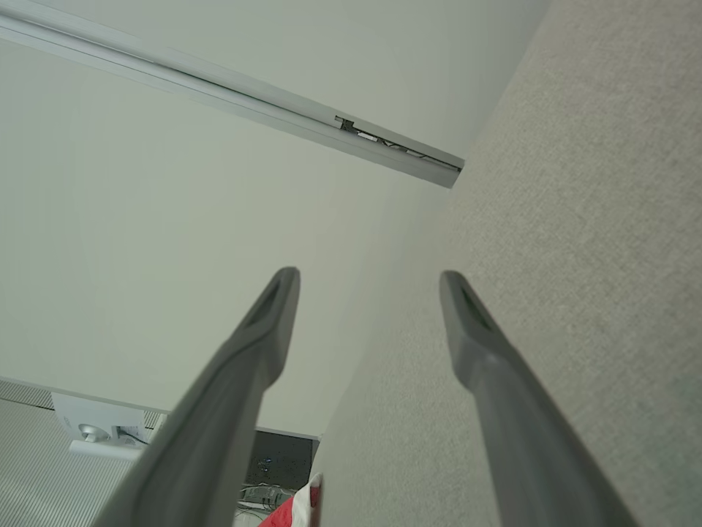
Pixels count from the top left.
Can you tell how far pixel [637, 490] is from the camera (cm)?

around 12.7 centimeters

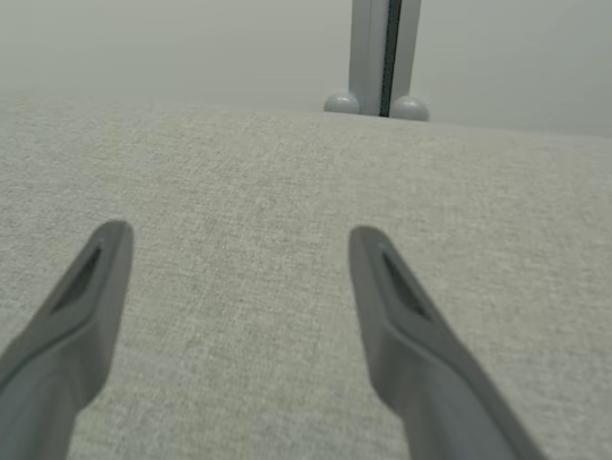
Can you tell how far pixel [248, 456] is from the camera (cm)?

around 14.1 centimeters

